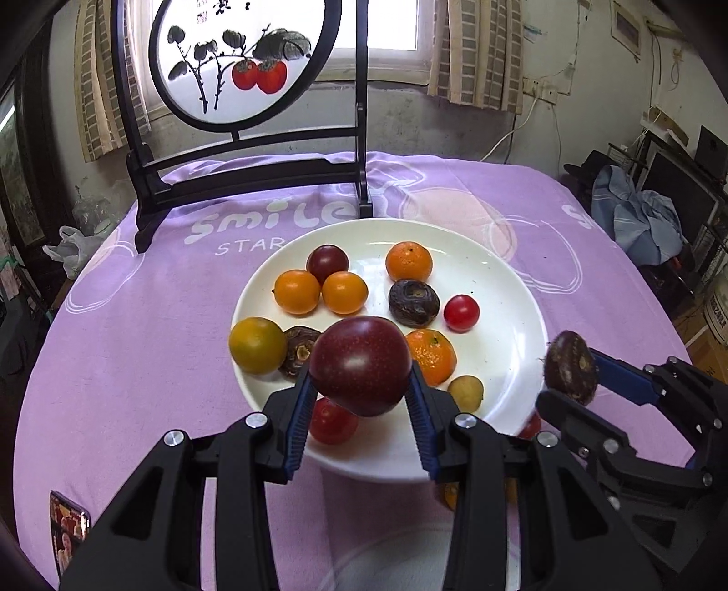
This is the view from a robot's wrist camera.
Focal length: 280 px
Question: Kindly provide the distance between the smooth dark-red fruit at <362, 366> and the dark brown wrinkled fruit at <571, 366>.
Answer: 10.2 centimetres

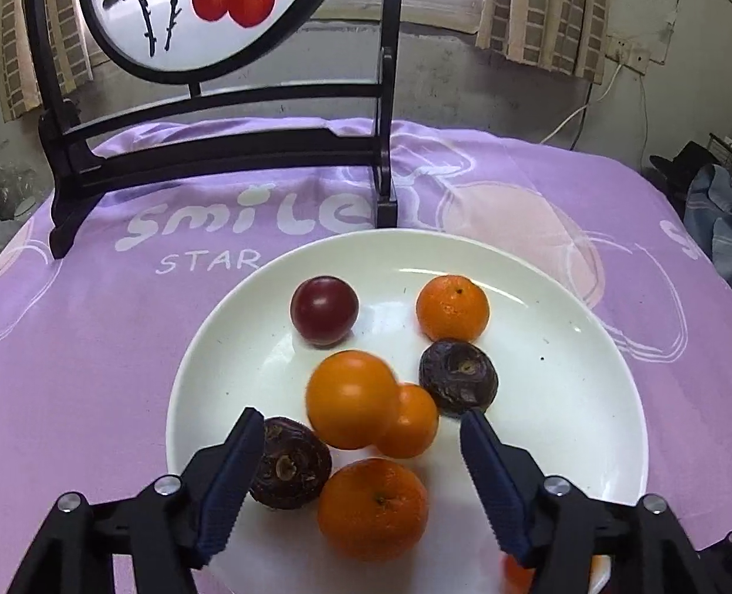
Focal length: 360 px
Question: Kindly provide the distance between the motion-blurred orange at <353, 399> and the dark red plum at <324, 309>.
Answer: 7.8 centimetres

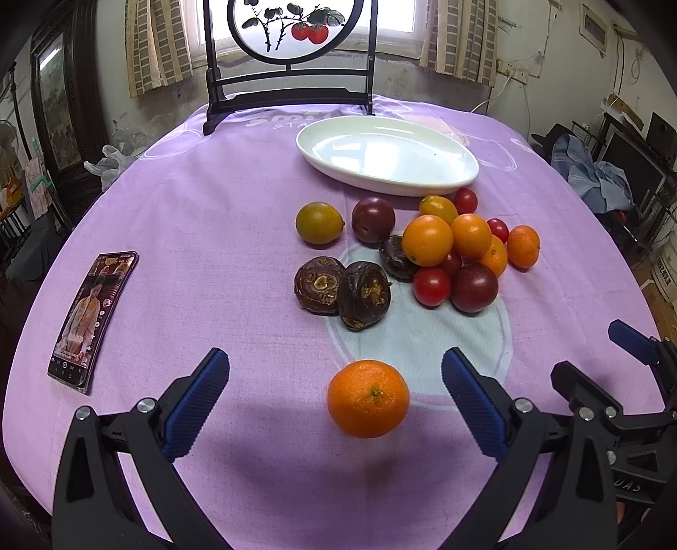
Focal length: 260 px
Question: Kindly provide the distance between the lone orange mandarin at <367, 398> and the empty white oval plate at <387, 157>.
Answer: 33.3 centimetres

